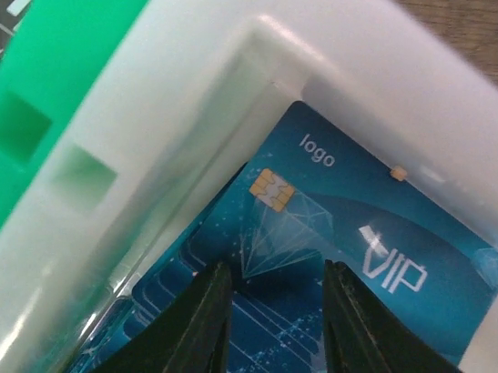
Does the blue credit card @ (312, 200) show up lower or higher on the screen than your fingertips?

Higher.

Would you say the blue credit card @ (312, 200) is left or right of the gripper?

Right.

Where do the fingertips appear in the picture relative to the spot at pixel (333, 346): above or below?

Above.

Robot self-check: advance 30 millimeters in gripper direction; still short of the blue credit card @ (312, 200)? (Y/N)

N.

